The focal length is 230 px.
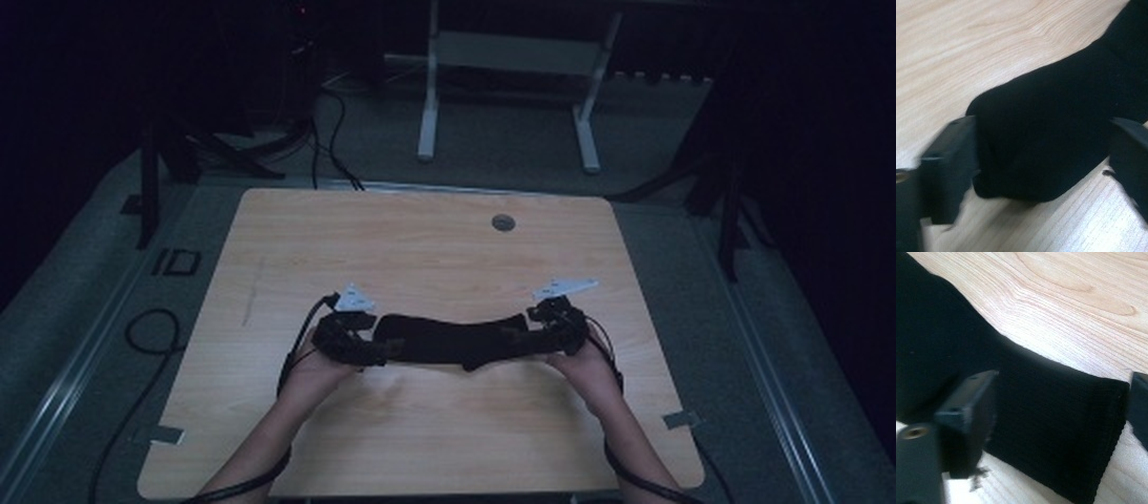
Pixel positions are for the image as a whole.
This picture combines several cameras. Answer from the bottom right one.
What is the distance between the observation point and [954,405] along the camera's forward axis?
75 millimetres

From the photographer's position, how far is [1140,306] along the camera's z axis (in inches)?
6.99

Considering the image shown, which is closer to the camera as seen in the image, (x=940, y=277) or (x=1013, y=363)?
(x=1013, y=363)

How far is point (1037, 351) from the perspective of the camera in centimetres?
17.5

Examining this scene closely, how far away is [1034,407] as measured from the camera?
143mm

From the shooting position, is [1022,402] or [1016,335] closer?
[1022,402]

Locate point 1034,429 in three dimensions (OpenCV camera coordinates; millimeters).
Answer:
(7, 30, 133)

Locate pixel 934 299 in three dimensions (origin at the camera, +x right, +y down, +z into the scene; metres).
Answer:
(-0.077, -0.069, 0.207)

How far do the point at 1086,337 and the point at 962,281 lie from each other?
132mm

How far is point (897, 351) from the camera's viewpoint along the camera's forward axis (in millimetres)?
191

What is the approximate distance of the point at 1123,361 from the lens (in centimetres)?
16.0

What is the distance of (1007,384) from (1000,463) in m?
0.052

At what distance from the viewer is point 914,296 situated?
213 mm

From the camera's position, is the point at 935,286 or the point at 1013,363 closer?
the point at 1013,363

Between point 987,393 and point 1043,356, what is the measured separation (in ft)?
0.293

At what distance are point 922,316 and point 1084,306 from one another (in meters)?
0.138

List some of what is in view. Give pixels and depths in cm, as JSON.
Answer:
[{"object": "ribbed cuff", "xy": [1079, 429], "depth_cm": 12.8}]

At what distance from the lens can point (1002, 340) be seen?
0.181 meters
